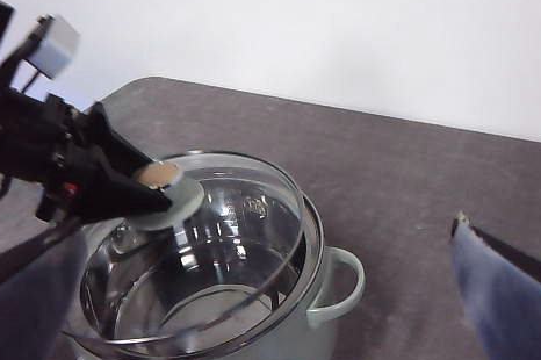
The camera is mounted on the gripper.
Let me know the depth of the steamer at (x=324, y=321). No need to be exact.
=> about 16in
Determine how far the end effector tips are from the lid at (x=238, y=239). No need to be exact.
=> about 17in
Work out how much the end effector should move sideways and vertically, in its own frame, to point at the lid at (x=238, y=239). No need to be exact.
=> 1in to the left, then 9in down
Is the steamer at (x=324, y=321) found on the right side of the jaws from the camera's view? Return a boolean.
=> true
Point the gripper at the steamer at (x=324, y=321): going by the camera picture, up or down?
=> down
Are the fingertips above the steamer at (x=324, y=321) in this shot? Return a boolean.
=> true
